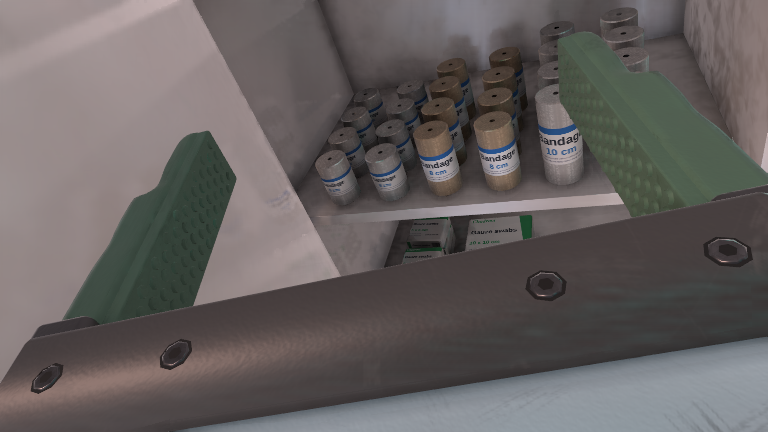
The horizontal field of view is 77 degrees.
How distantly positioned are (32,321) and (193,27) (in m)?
0.315

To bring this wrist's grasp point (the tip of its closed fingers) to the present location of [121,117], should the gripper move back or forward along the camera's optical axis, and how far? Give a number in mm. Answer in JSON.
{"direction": "forward", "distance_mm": 114}

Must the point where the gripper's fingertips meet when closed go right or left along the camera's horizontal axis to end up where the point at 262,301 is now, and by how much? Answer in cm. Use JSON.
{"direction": "left", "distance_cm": 1.7}

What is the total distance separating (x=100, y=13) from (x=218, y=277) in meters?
0.169

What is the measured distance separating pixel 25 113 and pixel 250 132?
0.908 feet

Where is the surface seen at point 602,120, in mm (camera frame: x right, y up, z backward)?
(50, 22, -110)

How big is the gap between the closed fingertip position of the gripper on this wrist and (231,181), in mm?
54

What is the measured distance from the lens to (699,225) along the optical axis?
0.060m

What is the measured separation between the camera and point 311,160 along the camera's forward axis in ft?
2.410

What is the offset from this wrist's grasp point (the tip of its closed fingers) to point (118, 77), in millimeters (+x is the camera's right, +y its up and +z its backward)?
(-149, 47, -124)

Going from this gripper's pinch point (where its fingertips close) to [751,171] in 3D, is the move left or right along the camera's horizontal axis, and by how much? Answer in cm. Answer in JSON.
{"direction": "right", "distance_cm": 6.2}

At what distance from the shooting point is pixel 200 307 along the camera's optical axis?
7.3 centimetres

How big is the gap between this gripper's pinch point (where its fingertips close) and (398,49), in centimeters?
70.4

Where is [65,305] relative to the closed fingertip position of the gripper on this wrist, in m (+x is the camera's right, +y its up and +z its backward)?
(-0.121, -0.066, -0.036)

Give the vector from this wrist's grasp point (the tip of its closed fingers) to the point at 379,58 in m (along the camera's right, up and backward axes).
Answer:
(-0.007, 0.238, -0.679)

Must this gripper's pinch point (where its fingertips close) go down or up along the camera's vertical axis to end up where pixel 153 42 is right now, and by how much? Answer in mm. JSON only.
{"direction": "up", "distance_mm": 87}

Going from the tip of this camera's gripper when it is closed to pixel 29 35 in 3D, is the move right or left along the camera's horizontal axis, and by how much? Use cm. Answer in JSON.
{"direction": "left", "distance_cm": 15.6}

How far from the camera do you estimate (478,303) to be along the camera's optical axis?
6.0 centimetres

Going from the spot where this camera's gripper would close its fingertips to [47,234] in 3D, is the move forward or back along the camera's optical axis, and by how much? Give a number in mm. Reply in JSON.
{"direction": "forward", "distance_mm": 39}

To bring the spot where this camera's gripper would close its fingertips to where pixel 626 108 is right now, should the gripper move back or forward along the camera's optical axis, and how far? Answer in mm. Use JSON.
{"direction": "back", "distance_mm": 46}
